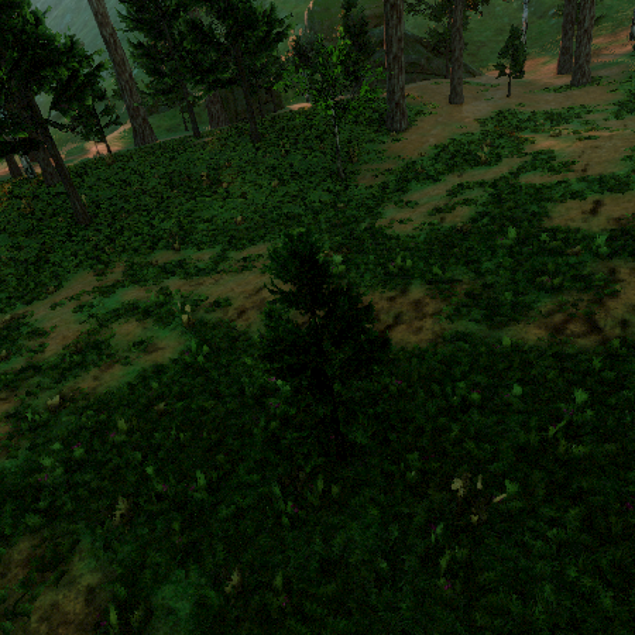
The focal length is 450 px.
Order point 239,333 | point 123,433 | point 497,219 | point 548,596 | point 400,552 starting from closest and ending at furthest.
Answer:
point 548,596 < point 400,552 < point 123,433 < point 239,333 < point 497,219

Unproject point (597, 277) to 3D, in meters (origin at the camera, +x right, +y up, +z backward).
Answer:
(6.00, 0.80, -10.42)

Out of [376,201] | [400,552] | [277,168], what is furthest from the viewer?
[277,168]

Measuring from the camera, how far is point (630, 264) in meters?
10.9

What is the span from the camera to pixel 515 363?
8.31 m

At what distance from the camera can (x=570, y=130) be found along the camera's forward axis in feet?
76.2

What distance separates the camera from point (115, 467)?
754 centimetres

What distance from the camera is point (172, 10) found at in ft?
92.9

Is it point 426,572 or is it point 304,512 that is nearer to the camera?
point 426,572

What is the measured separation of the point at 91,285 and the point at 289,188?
1022 centimetres

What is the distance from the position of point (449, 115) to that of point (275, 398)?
80.9ft

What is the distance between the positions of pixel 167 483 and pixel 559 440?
591cm

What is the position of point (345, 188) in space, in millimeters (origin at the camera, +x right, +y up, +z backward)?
(1141, 5728, -21252)

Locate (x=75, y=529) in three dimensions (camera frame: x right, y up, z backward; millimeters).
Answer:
(-3718, -3262, -6373)

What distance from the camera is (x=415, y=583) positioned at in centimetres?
496

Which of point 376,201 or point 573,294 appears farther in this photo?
point 376,201

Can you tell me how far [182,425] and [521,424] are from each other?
588 centimetres

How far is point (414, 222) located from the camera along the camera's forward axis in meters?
16.1

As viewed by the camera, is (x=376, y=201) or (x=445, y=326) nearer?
(x=445, y=326)

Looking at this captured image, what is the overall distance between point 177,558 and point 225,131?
29.4 meters

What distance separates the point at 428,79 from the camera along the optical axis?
38291 mm

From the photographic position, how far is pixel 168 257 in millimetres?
18165

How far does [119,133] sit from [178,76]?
845 inches
